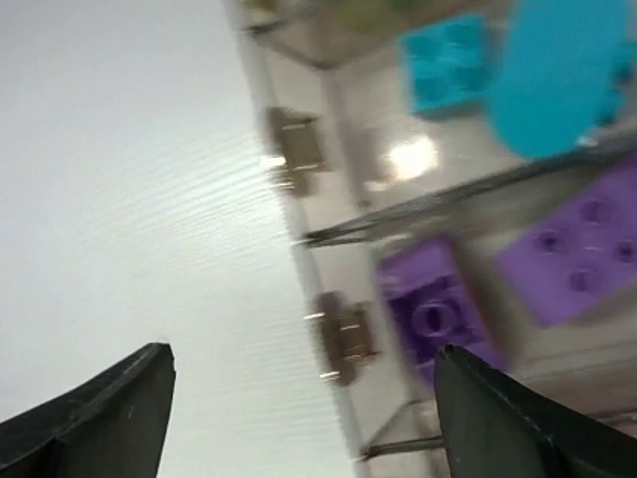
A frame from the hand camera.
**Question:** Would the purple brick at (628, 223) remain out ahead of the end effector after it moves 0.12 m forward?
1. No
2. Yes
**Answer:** 1

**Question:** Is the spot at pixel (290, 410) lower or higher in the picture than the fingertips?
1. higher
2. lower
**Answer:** 2

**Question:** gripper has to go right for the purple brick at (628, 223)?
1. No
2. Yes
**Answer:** 2

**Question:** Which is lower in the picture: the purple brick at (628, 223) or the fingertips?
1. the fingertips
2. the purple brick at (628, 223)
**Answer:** 1

